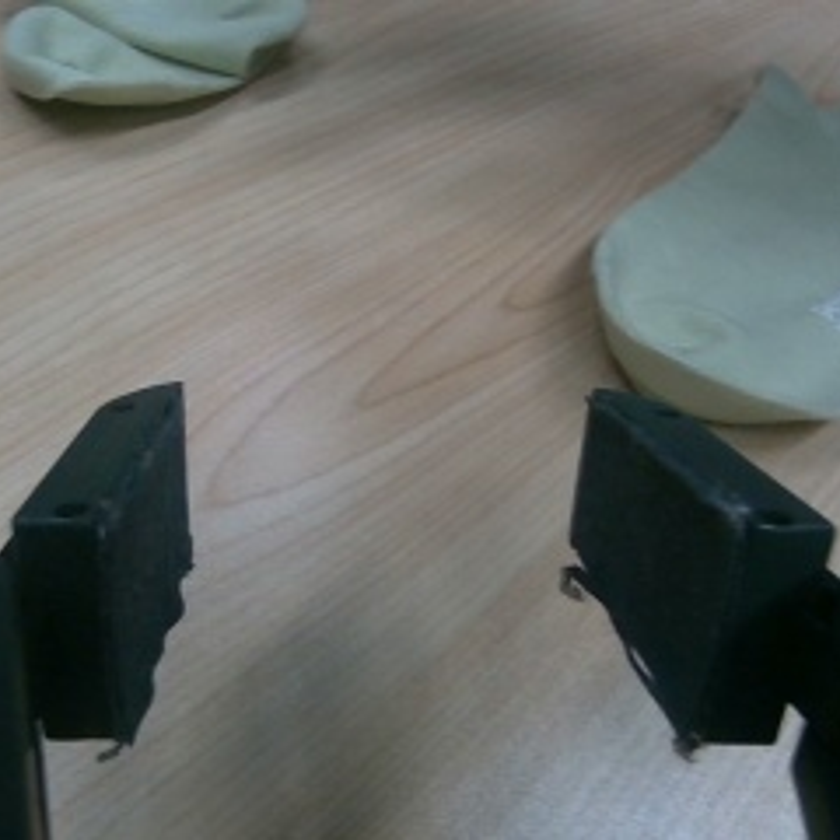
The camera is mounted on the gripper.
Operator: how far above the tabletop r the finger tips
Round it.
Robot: 3 centimeters.
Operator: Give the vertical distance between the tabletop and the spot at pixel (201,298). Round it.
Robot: 0 centimeters.
